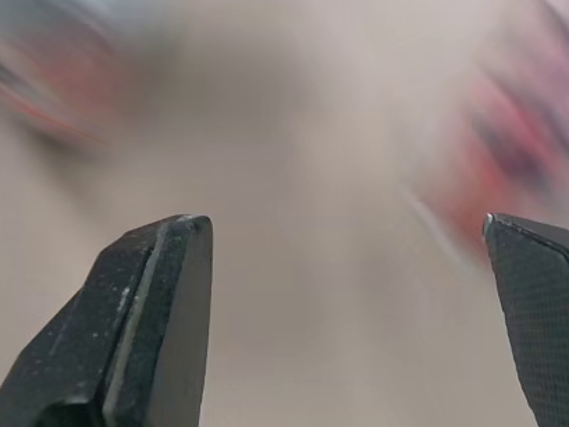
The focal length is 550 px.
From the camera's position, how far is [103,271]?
0.07m

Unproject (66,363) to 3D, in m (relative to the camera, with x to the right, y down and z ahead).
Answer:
(-0.024, 0.017, 0.061)

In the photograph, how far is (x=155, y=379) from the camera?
0.06 m

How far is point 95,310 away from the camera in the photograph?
0.07m

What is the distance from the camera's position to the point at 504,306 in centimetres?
10.0

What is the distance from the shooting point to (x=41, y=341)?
0.06m

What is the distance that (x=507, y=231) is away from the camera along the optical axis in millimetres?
96

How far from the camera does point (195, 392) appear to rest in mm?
83

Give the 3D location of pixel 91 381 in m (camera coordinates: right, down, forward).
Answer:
(-0.021, 0.018, 0.059)

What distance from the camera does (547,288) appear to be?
81 millimetres

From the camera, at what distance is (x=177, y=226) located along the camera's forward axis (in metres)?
0.09
